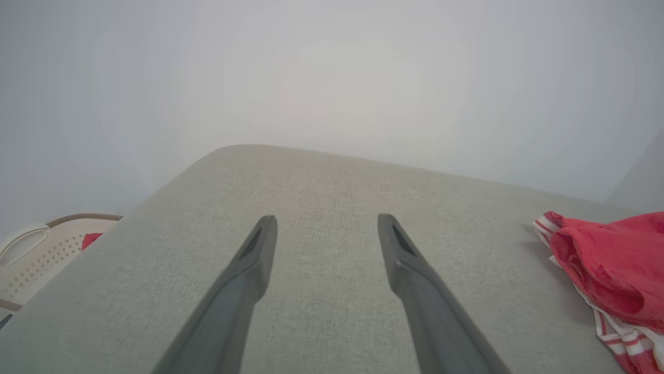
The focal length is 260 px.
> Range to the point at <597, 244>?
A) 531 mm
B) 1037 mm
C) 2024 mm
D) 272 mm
D
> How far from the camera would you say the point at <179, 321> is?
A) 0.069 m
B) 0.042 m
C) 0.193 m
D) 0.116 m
C
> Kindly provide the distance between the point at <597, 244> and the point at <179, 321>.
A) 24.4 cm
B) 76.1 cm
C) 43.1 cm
C
